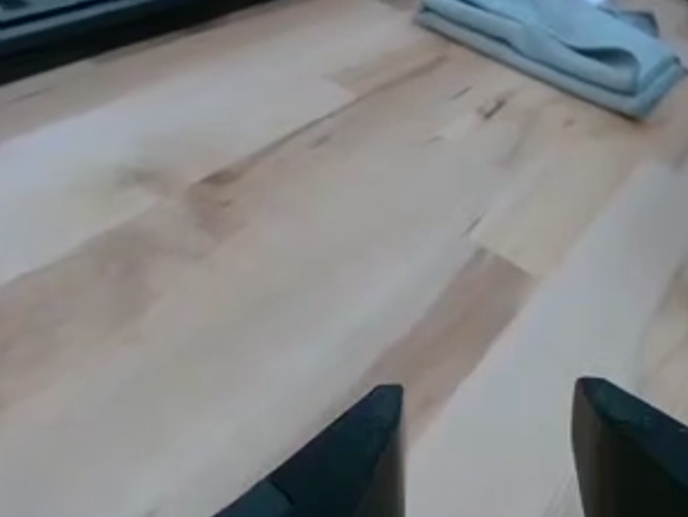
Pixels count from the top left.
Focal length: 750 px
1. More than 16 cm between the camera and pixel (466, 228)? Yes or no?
yes
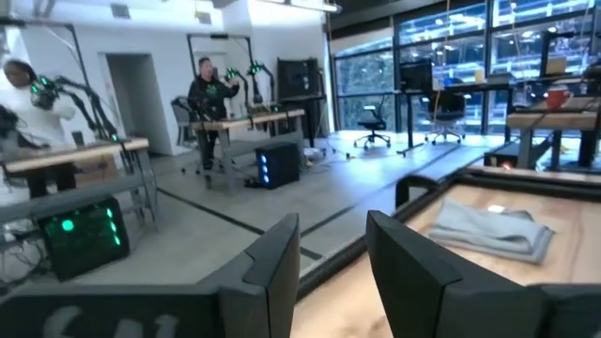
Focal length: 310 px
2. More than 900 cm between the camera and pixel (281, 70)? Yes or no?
no
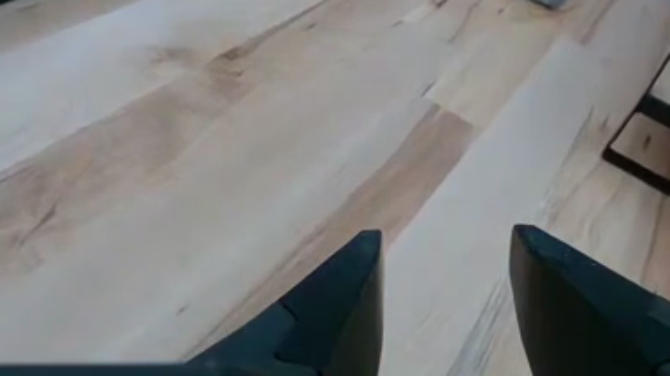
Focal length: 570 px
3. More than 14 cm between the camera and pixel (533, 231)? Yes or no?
no
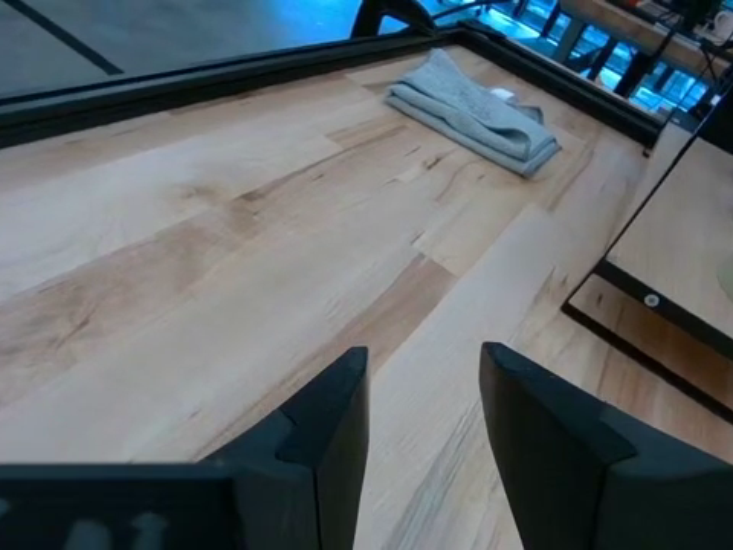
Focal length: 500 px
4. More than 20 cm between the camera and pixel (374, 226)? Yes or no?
yes
